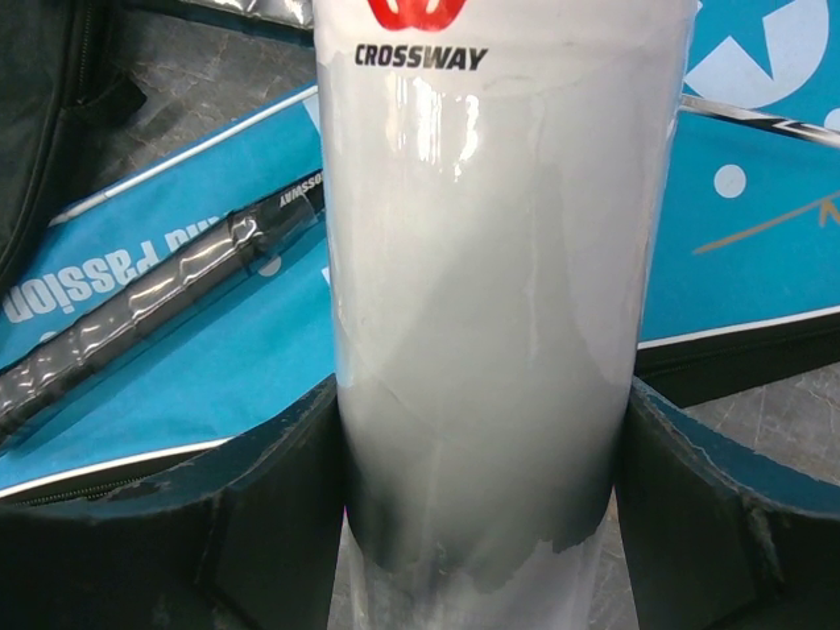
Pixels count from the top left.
Input: Horizontally speaking, would a leftward step take the gripper away from the black cover at (x=32, y=86)?
Output: No.
Input: Relative position in the image: is the blue cover at (x=823, y=240) right or left of the black cover at (x=32, y=86)?
Output: right
Input: Should the blue cover at (x=823, y=240) go down or up in the frame in order to reach the black cover at (x=32, y=86)?
Output: up
